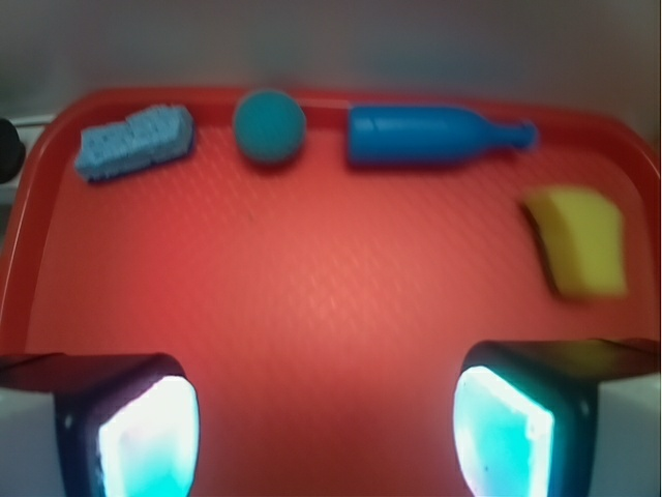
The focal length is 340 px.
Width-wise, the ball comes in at 41mm.
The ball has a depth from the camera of 194mm.
